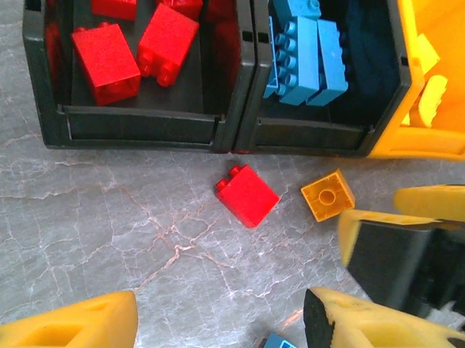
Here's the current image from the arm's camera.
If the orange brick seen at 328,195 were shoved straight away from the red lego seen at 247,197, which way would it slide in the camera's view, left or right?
right

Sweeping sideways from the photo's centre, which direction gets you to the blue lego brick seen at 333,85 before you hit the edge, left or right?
right

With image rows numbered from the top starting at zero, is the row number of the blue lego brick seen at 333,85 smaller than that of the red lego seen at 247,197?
yes

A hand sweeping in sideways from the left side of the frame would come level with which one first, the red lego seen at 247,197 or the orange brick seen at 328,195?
the red lego

